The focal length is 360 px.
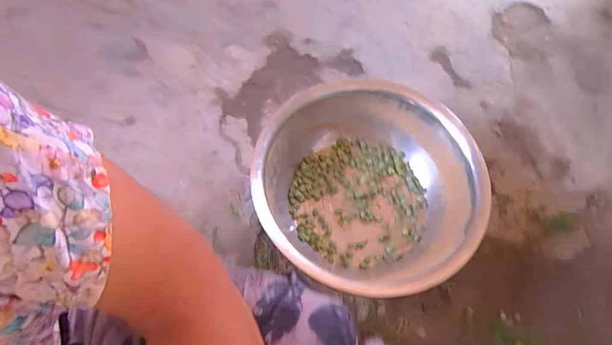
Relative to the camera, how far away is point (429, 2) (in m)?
1.13

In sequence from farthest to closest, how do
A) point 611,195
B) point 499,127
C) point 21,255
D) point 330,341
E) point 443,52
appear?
point 443,52
point 499,127
point 611,195
point 330,341
point 21,255

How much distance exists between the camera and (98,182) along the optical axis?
0.19 meters

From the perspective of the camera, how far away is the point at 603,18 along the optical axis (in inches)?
44.13

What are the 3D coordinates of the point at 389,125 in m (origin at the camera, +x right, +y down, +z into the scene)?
(0.193, -0.108, 0.826)

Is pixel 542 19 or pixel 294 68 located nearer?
pixel 294 68

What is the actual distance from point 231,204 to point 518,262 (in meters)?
0.64

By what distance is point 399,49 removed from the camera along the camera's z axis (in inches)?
39.64

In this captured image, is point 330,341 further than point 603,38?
No

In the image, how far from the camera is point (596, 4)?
3.759ft

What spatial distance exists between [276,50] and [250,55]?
7.5 centimetres

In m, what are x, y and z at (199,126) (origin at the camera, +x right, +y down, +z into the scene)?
(-0.266, -0.113, 0.888)

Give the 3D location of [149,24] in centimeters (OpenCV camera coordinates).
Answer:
(-45.6, -43.1, 104.1)

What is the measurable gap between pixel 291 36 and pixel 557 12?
870 millimetres

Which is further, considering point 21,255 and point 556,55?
point 556,55

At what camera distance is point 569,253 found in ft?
2.44

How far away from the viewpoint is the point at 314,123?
845 millimetres

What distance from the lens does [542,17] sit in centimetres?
112.6

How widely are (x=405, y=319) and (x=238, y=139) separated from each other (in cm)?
54.6

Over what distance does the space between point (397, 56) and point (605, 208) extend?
0.61 metres

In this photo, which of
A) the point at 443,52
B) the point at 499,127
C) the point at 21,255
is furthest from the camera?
the point at 443,52

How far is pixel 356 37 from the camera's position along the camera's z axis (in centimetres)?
118.4

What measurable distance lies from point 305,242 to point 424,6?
862mm
